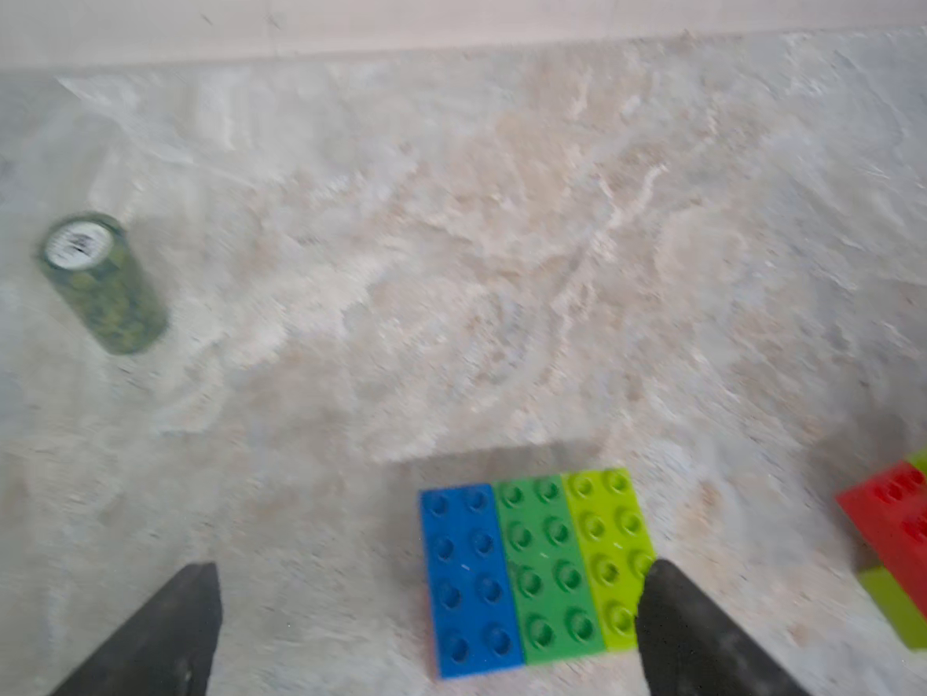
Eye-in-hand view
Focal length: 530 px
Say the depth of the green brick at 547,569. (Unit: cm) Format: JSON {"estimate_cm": 20.8}
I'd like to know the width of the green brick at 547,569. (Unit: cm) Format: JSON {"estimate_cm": 3.0}
